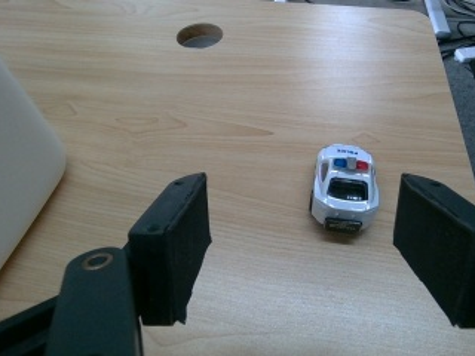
Prompt: How far away does the small white toy police car sit from the point where this was shot, in cm? Round it. Digits only.
Response: 20

Prompt: How far away does the wooden table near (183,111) sit from the point where this was shot, in cm? Round it. Digits only.
Response: 28

Prompt: dist the wooden table to the small white toy police car near (345,187), in cm? Round it. Digits only.
Response: 16

